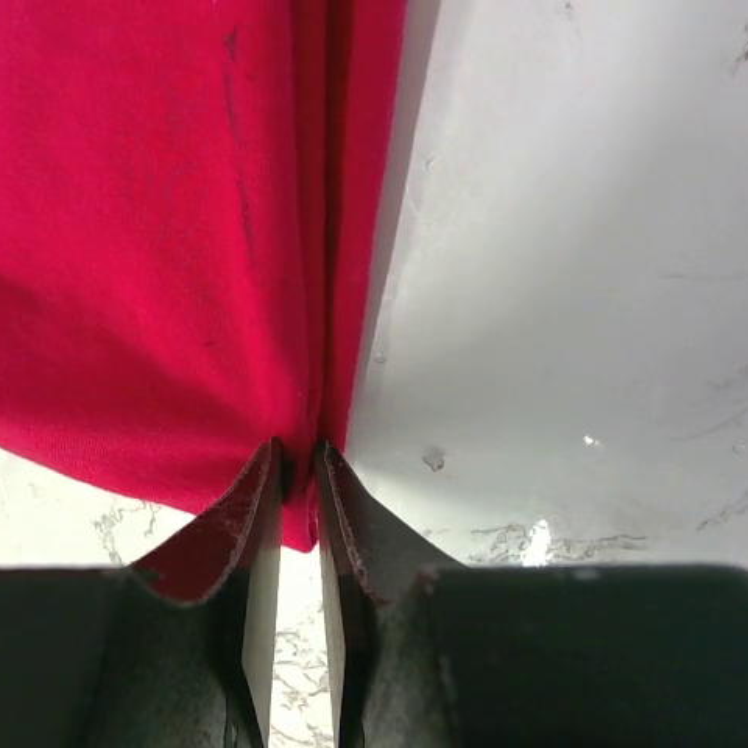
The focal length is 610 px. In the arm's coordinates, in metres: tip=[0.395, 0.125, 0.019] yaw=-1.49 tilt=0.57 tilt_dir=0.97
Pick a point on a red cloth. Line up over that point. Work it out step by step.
Red cloth: at (92, 214)
Spot straight below the gripper: (297, 460)
Offset right in the picture ≈ -0.056 m
Offset up in the picture ≈ 0.054 m
Picture right, in the arm's axes = (cos(yaw), sin(yaw)) = (cos(-1.49), sin(-1.49)) = (0.081, -0.997)
Picture up, in the arm's axes = (-sin(yaw), cos(yaw)) = (0.997, 0.081)
Move = offset right * picture right + offset up * picture up = -0.056 * (0.081, -0.997) + 0.054 * (0.997, 0.081) = (0.049, 0.060) m
New position = tip + move = (0.395, 0.125) + (0.049, 0.060) = (0.444, 0.185) m
Distance to move = sqrt(0.049^2 + 0.060^2) = 0.077 m
Lined up already (within 0.02 m)? 0.077 >= 0.02, so no
